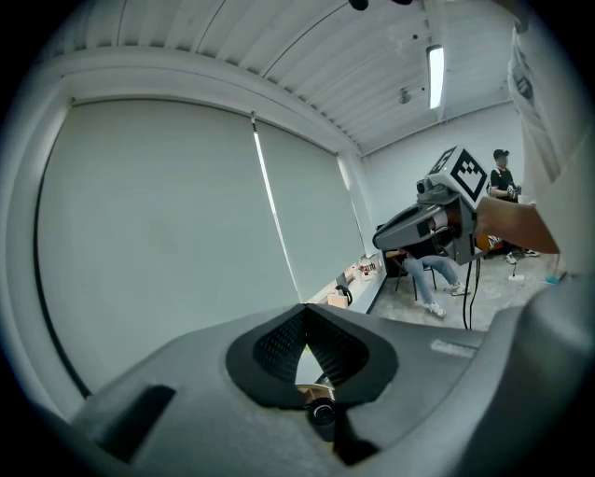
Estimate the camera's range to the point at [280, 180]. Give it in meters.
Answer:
About 1.327 meters.
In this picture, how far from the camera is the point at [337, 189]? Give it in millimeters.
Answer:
It's about 2209 millimeters away.
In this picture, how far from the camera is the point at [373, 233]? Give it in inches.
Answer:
Maybe 96.0 inches.
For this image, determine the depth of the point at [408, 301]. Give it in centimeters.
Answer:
Roughly 160.1 centimeters.
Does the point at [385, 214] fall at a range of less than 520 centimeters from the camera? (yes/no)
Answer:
Yes
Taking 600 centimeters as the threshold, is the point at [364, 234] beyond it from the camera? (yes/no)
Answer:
No
